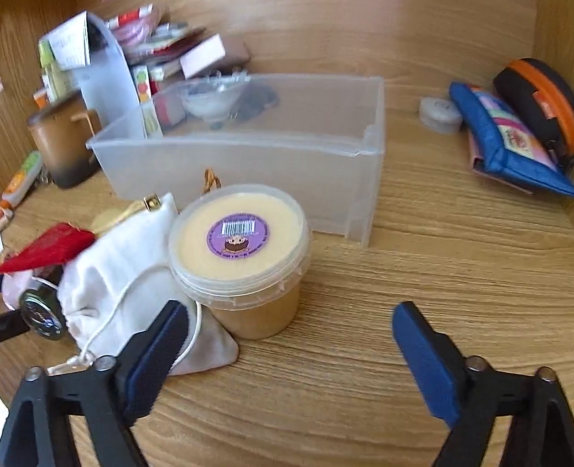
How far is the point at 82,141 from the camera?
0.273 m

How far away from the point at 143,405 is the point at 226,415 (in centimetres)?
7.5

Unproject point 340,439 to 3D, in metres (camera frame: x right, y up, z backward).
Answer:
(0.026, -0.101, -0.110)

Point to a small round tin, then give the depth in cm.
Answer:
(439, 111), 30.5 cm

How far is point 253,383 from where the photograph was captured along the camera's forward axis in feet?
0.442

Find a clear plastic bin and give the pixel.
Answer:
[248,154]

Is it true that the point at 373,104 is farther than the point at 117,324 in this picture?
Yes

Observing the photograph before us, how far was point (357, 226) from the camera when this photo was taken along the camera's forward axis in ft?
0.616

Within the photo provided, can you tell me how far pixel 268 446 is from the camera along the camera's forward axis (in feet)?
0.360

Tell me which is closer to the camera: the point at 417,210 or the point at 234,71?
the point at 417,210

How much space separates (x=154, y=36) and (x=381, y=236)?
38.9 centimetres

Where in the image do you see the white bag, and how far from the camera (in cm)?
(120, 274), 12.3 cm

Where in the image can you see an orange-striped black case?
(539, 104)

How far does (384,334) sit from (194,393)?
0.112 meters

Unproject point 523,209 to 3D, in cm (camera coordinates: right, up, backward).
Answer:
(23.7, 2.4, -20.9)

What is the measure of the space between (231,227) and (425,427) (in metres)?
0.144

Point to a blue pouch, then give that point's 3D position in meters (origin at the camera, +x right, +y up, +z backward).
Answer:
(508, 142), at (0.202, 0.083, -0.190)

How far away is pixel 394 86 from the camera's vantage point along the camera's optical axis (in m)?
0.342

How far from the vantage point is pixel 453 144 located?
295 mm

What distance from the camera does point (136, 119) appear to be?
26.0 cm

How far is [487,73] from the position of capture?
27.5cm

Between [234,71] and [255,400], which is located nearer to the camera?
[255,400]
